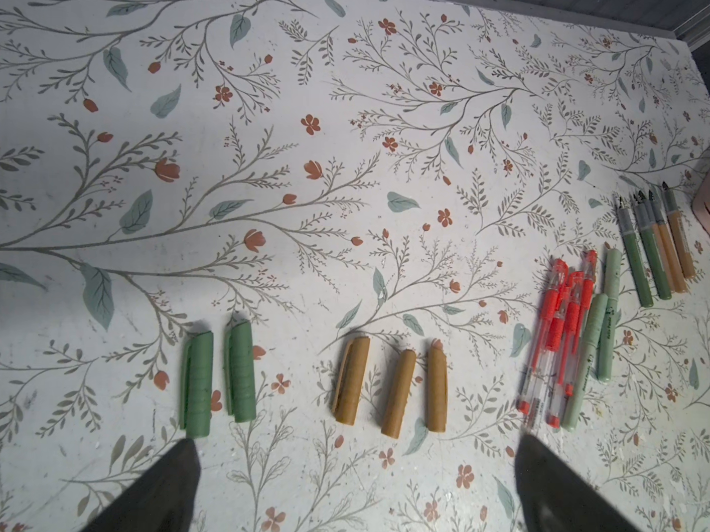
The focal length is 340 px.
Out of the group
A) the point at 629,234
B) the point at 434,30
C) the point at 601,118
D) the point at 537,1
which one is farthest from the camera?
the point at 537,1

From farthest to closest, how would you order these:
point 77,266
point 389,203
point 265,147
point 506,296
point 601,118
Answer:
point 601,118 > point 506,296 > point 389,203 > point 265,147 > point 77,266

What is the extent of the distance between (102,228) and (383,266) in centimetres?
19.5

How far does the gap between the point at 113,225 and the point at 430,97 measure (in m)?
0.293

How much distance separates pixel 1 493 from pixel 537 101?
21.27 inches

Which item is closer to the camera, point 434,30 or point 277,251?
point 277,251

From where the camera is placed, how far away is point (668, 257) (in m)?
0.402

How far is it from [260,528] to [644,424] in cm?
37.2

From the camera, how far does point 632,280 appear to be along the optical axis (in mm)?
385

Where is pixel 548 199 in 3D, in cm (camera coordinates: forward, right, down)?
(36.6, 21.0, -6.7)

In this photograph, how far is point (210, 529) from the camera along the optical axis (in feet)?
0.652

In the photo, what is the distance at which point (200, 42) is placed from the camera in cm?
26.4

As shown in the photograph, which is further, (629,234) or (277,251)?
(629,234)

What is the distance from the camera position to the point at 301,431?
228 millimetres

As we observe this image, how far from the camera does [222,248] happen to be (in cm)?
23.6

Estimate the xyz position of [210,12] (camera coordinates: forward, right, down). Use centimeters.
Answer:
(27.3, -11.8, -19.4)

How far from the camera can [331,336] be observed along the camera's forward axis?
9.82 inches

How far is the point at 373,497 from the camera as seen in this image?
0.234 meters

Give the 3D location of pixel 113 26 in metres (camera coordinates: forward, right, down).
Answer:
(0.243, -0.176, -0.163)

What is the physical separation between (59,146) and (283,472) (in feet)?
0.796

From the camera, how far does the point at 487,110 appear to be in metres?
0.363

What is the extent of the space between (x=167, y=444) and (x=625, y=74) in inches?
26.47

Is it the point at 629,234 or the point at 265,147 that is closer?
the point at 265,147
